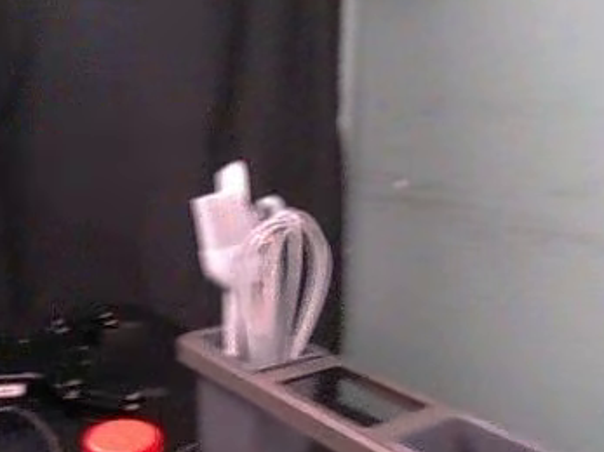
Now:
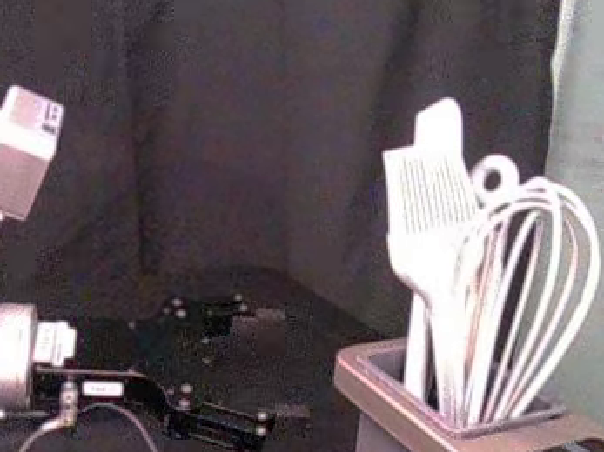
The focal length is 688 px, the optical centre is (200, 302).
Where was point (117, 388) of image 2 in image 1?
[20, 388]
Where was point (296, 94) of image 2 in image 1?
[140, 156]
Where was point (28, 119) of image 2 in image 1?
out of view
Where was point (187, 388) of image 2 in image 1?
[74, 382]
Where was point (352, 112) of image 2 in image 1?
[188, 168]
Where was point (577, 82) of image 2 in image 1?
[360, 137]
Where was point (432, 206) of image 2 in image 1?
[229, 231]
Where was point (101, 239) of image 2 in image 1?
out of view
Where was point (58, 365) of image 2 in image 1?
out of view
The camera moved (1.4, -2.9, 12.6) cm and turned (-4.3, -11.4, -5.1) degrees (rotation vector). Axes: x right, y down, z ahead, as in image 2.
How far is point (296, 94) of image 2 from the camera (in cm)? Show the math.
In image 1: (140, 156)
Lens distortion: small
Without the rotation = (140, 156) rotated by (4.3, 11.4, 5.1) degrees = (293, 101)
Parallax in y = 101 - 94 = 7 px, too small to triangulate
Depth ≈ 78.7 cm
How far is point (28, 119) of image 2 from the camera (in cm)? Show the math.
In image 1: out of view, so can't triangulate
Depth ≈ 27.7 cm
